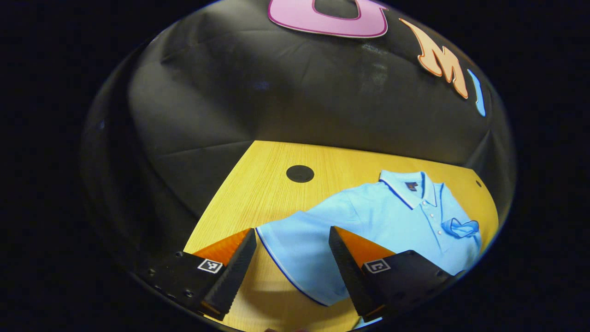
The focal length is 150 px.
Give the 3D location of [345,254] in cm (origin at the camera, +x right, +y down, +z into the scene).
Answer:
(4.0, 7.7, 9.5)

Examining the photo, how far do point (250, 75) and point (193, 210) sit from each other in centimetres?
56.9

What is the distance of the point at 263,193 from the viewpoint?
236 mm

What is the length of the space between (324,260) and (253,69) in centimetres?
38.8

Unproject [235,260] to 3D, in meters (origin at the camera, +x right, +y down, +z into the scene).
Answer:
(-0.044, 0.075, 0.082)

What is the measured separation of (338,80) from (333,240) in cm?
32.1

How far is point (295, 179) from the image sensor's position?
272mm

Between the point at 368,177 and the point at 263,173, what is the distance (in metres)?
0.22

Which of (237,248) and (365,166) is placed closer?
(237,248)

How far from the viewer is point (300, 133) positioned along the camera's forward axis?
1.129ft

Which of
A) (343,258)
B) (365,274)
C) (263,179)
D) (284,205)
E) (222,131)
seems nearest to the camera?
(365,274)

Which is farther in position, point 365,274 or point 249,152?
point 249,152

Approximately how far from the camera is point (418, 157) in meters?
0.35

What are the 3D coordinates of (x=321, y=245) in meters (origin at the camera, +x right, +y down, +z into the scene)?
(0.030, 0.101, 0.152)

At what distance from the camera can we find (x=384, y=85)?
0.778 feet

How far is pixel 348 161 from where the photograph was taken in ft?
1.08

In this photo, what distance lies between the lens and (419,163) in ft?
1.09

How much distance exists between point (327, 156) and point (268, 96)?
20.7 cm

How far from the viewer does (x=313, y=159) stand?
12.83 inches

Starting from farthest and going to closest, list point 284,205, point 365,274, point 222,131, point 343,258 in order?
point 222,131
point 284,205
point 343,258
point 365,274

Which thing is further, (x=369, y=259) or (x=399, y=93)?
(x=399, y=93)

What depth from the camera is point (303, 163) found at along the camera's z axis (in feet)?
1.02

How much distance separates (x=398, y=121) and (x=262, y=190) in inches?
14.37
